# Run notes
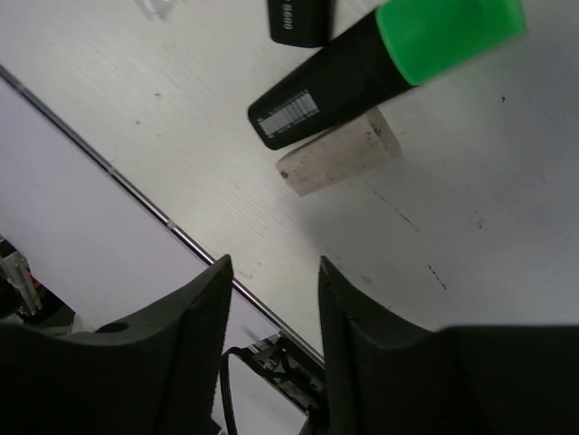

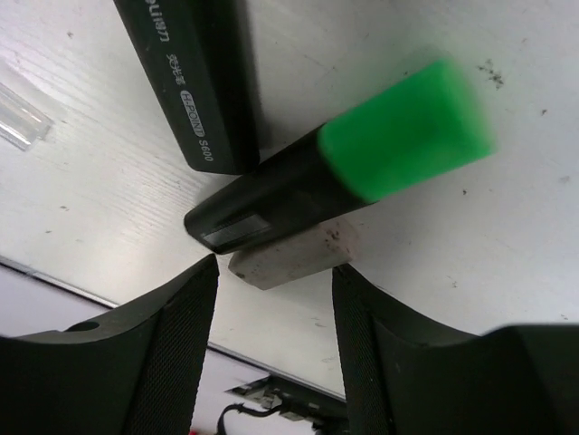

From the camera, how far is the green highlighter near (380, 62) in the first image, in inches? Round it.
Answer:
4 inches
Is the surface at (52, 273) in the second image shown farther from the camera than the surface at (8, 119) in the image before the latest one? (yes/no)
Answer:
no
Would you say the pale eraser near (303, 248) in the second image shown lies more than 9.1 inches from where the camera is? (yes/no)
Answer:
no
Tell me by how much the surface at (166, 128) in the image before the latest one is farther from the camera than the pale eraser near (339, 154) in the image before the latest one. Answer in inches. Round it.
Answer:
3 inches
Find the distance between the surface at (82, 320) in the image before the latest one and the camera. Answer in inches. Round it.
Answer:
29 inches
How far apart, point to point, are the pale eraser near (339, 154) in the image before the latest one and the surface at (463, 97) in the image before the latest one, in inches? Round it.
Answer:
2 inches
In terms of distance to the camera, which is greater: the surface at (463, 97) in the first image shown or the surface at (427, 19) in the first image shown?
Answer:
the surface at (463, 97) in the first image shown
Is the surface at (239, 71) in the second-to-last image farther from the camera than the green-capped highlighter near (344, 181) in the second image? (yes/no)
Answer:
yes
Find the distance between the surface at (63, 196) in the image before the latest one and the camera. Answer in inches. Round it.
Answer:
14 inches
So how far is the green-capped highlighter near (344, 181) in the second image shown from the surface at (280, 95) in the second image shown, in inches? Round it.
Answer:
1 inch
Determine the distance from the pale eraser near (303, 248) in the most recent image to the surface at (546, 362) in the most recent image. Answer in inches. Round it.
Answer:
4 inches
